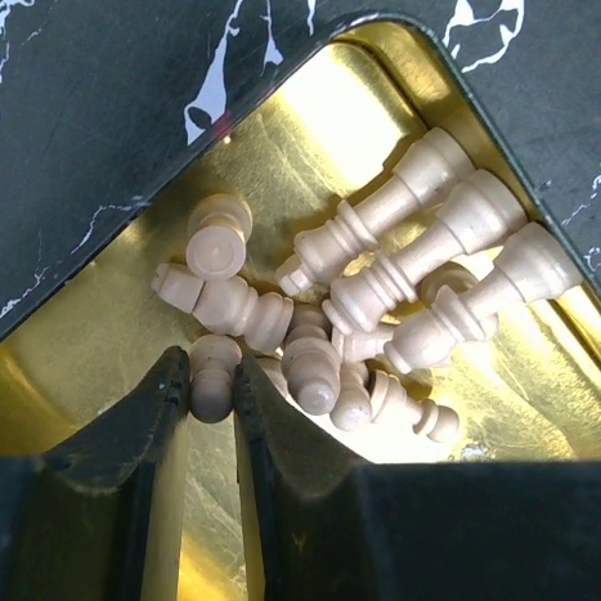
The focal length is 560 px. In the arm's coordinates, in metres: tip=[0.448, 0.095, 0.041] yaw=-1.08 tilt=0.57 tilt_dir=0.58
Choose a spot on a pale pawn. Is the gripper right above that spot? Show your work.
Pale pawn: at (215, 350)
Where the gripper would land: (210, 363)
Error right in the picture ≈ 0.001 m
Error up in the picture ≈ 0.005 m
Picture right, in the arm's axes = (cos(yaw), sin(yaw)) = (cos(-1.08), sin(-1.08)) = (0.471, -0.882)
Picture up, in the arm's axes = (-sin(yaw), cos(yaw)) = (0.882, 0.471)
Move = error right × picture right + error up × picture up = 0.001 × (0.471, -0.882) + 0.005 × (0.882, 0.471) = (0.005, 0.001) m
Goal = tip + move = (0.448, 0.095) + (0.005, 0.001) = (0.453, 0.096) m
Distance to move = √(0.005² + 0.001²) = 0.005 m
Lined up (within 0.02 m)? 0.005 < 0.02, so yes
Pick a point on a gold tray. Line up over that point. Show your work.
Gold tray: at (556, 395)
Where the gripper would land: (210, 363)
Error right in the picture ≈ 0.103 m
Error up in the picture ≈ -0.017 m
Picture right, in the arm's axes = (cos(yaw), sin(yaw)) = (cos(-1.08), sin(-1.08)) = (0.471, -0.882)
Picture up, in the arm's axes = (-sin(yaw), cos(yaw)) = (0.882, 0.471)
Move = error right × picture right + error up × picture up = 0.103 × (0.471, -0.882) + (-0.017) × (0.882, 0.471) = (0.034, -0.099) m
Goal = tip + move = (0.448, 0.095) + (0.034, -0.099) = (0.482, -0.004) m
Distance to move = √(0.034² + (-0.099)²) = 0.105 m
Lined up before the move (within 0.02 m)? 0.105 ≥ 0.02, so no
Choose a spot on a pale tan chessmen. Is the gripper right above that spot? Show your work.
Pale tan chessmen: at (435, 164)
Where the gripper would land: (210, 363)
Error right in the picture ≈ 0.053 m
Error up in the picture ≈ 0.052 m
Picture right, in the arm's axes = (cos(yaw), sin(yaw)) = (cos(-1.08), sin(-1.08)) = (0.471, -0.882)
Picture up, in the arm's axes = (-sin(yaw), cos(yaw)) = (0.882, 0.471)
Move = error right × picture right + error up × picture up = 0.053 × (0.471, -0.882) + 0.052 × (0.882, 0.471) = (0.071, -0.022) m
Goal = tip + move = (0.448, 0.095) + (0.071, -0.022) = (0.519, 0.073) m
Distance to move = √(0.071² + (-0.022)²) = 0.074 m
Lined up (within 0.02 m)? 0.074 ≥ 0.02, so no
